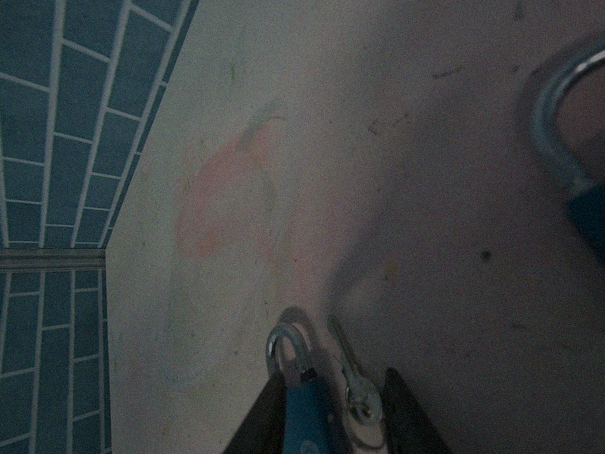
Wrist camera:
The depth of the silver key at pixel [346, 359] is 10.6 cm.
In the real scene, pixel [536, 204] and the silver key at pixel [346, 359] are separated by 8.6 cm, point to point.
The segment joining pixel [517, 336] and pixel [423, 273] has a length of 3.1 cm.
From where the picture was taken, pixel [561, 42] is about 6.4 cm away.
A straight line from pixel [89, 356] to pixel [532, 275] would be 69.6 cm long.
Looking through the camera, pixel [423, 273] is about 8.7 cm away.
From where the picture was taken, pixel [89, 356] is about 53.0 cm away.
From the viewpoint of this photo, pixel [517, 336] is 6.5 cm away.
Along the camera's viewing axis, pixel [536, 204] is 6.5 cm out.
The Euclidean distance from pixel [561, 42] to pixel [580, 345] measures 7.6 cm.
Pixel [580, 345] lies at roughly 5.6 cm from the camera.
